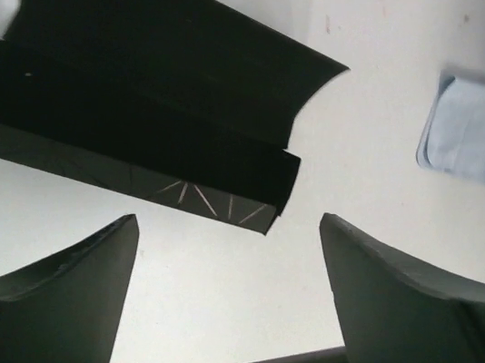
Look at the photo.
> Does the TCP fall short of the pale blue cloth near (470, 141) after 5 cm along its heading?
Yes
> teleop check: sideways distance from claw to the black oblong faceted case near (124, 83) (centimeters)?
Left: 5.6 cm
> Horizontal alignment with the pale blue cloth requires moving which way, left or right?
Right
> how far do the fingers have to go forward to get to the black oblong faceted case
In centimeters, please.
7.8 cm
